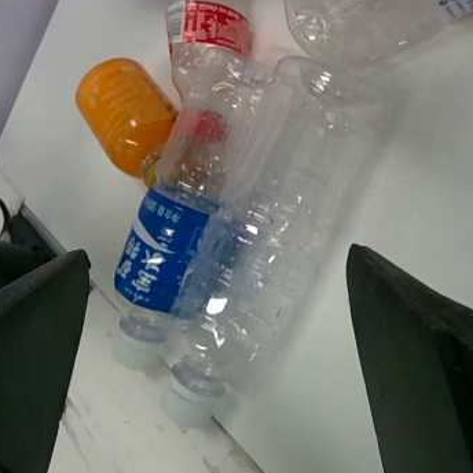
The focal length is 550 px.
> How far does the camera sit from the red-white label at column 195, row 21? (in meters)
0.368 meters
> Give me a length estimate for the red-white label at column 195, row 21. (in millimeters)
58 millimeters
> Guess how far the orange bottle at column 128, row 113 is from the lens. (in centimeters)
38.7 centimeters
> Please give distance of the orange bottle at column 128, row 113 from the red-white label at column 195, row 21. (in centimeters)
8.0 centimeters
